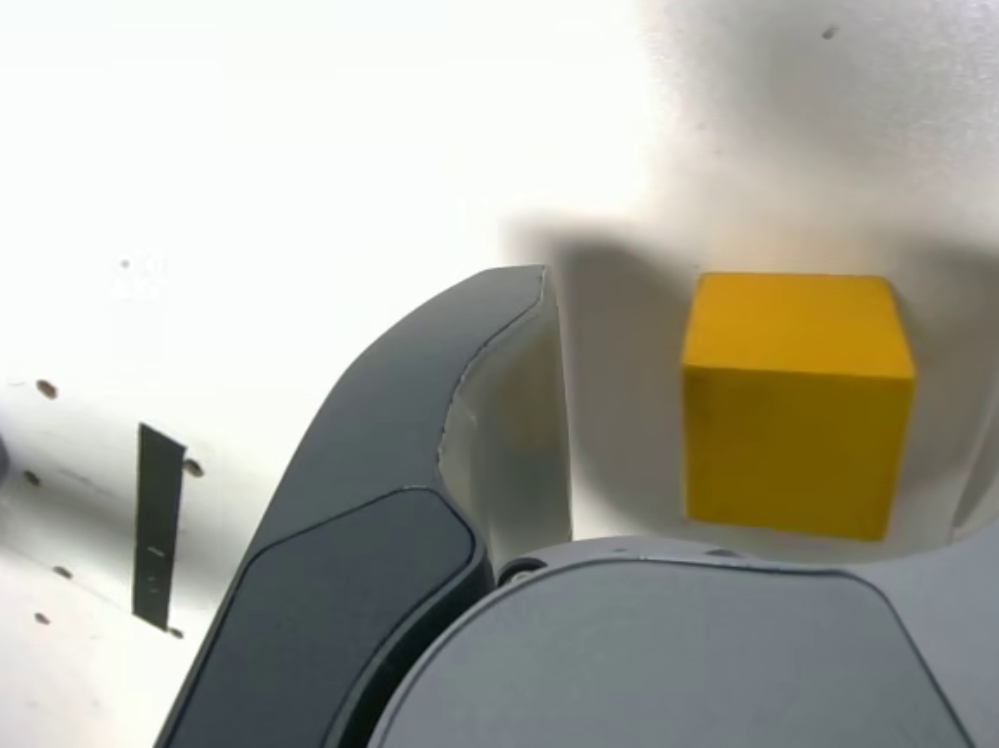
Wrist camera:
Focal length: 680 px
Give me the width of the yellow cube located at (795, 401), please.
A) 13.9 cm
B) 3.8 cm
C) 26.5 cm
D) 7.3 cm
B

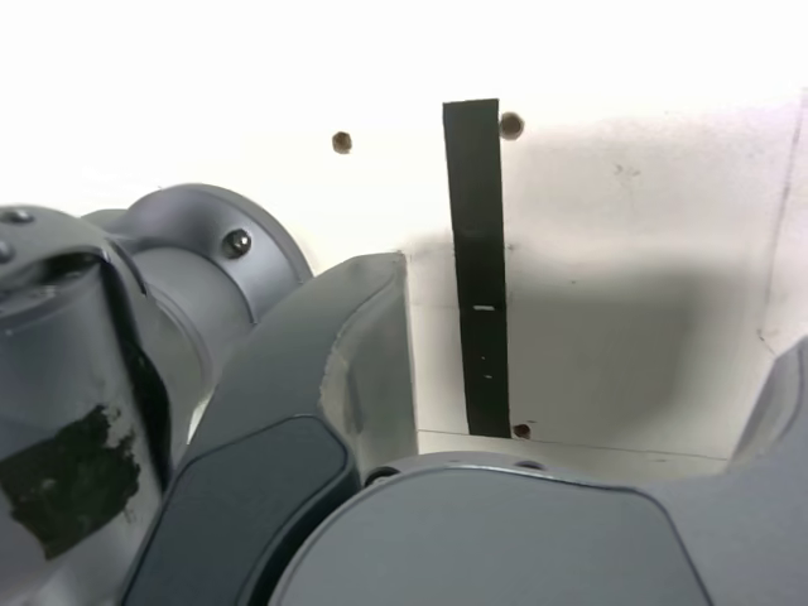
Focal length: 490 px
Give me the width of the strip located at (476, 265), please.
1.9 cm

